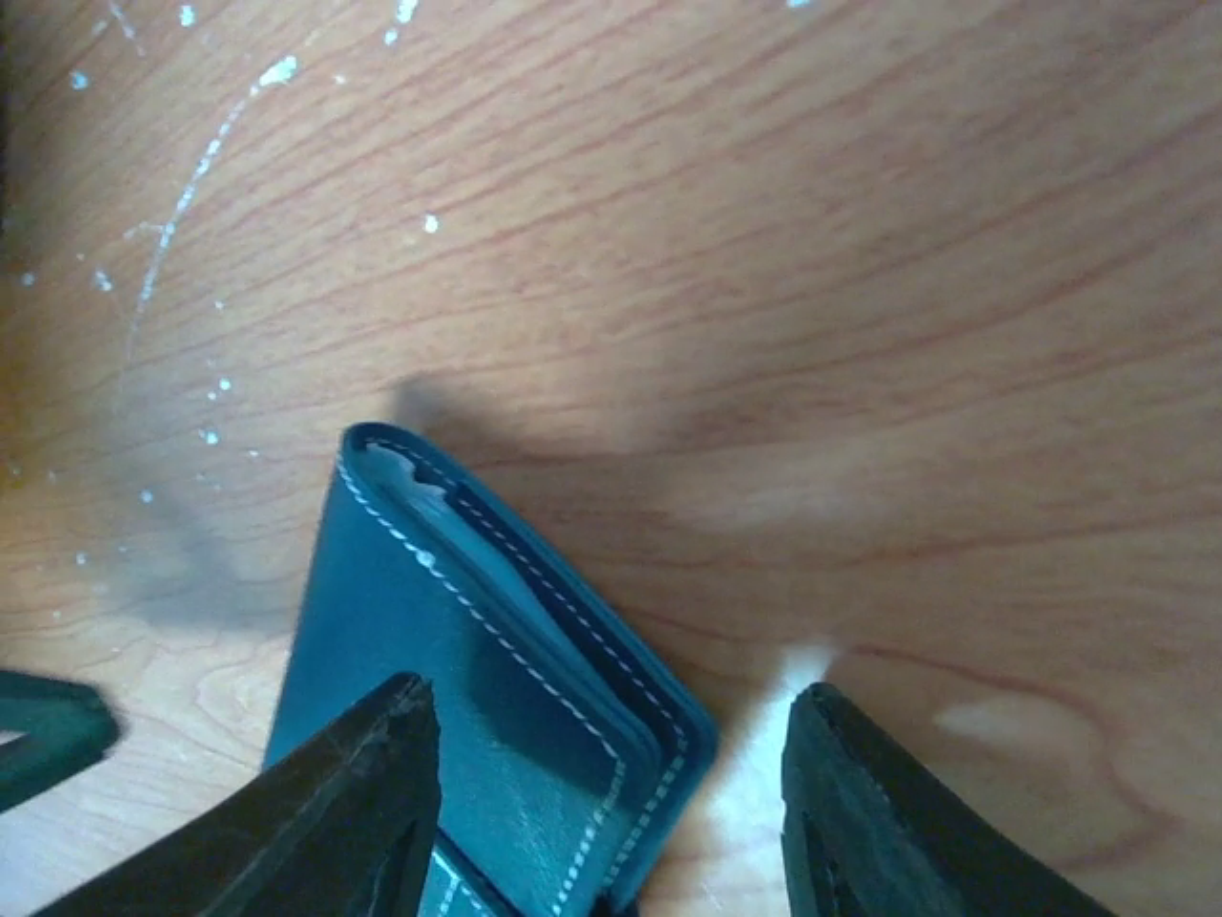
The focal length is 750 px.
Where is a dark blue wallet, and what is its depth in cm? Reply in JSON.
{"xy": [579, 749], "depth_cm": 9.0}
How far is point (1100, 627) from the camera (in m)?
0.076
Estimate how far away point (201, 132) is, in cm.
15.2
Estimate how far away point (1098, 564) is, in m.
0.075
